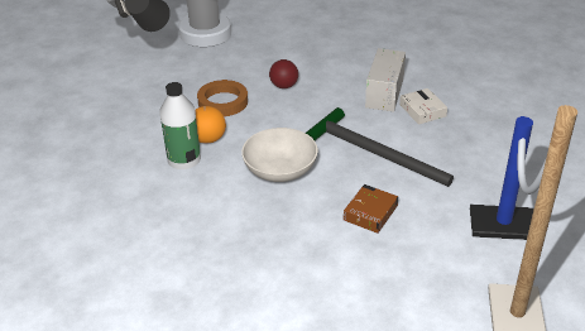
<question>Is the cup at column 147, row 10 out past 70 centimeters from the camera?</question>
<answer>yes</answer>
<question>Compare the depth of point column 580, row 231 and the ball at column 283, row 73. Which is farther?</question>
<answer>the ball at column 283, row 73</answer>
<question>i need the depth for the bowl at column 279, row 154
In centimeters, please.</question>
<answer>154 centimeters</answer>
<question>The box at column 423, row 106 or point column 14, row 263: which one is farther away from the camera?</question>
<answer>the box at column 423, row 106</answer>
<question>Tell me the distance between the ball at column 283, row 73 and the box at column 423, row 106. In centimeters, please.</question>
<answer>32 centimeters</answer>
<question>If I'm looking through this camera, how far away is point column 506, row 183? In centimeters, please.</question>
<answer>130 centimeters</answer>
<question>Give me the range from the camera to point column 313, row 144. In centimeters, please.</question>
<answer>150 centimeters</answer>
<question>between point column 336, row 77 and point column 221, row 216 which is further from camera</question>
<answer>point column 336, row 77</answer>
